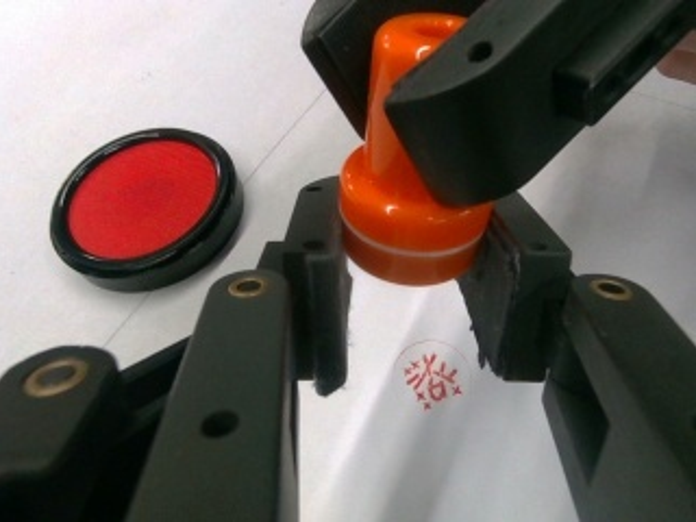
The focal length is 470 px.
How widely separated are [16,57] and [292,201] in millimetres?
189

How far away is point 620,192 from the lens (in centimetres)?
16.9

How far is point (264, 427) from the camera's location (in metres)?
0.053

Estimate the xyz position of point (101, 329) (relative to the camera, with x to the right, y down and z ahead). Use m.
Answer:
(-0.084, 0.023, 0.165)

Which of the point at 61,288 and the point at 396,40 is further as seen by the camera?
the point at 61,288

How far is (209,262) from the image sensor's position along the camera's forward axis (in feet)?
0.570

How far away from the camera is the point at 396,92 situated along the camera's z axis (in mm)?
75

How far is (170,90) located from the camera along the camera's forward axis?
22.8 cm

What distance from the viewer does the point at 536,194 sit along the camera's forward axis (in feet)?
0.568

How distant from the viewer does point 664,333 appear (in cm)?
6.5

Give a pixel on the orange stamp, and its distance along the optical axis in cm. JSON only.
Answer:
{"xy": [405, 218], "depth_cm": 8.8}

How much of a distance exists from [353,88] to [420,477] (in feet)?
0.336

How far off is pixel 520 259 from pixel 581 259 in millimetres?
91

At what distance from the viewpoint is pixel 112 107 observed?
22.6 centimetres

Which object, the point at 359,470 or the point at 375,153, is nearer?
the point at 375,153

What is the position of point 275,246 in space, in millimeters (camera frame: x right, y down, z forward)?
(-14, -3, 93)

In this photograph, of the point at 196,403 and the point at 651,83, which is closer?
the point at 196,403

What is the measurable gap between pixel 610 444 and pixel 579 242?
0.373 ft
